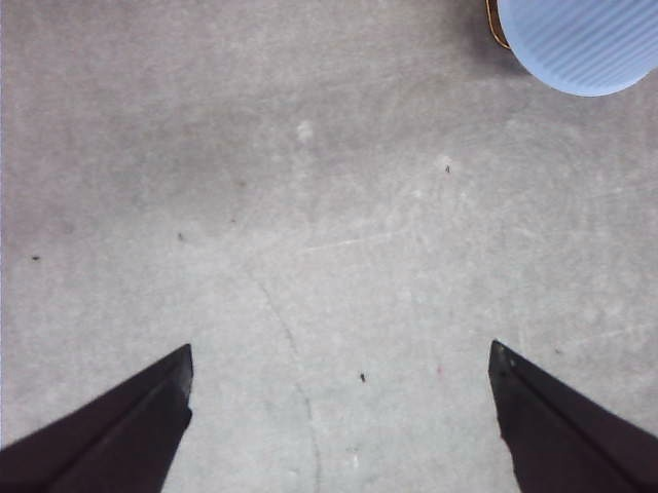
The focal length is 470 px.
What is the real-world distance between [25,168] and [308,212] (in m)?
0.14

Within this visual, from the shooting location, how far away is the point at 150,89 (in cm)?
23.7

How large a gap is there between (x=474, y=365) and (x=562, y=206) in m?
0.10

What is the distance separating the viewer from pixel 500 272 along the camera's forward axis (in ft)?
0.86

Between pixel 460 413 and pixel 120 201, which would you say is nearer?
pixel 120 201

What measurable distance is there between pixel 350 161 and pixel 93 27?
0.14 m

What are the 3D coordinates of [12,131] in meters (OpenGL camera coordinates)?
(-0.164, 0.057, -0.233)

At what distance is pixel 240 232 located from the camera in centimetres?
24.8

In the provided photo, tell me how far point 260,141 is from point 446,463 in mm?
208

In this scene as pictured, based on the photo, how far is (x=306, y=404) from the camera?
10.17 inches

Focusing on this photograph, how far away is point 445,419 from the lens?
266 millimetres

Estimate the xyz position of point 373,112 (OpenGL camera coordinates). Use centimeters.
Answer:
(1.7, 7.1, -24.8)

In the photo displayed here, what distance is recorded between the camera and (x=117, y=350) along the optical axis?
24.7 centimetres

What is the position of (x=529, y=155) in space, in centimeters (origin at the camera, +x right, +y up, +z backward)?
(10.3, 5.0, -25.8)

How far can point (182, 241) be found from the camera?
245 mm

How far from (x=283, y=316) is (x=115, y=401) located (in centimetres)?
16.0

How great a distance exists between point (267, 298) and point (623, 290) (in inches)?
7.94

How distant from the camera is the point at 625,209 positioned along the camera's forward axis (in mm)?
265

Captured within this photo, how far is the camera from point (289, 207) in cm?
24.9

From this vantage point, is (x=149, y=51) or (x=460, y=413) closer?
(x=149, y=51)
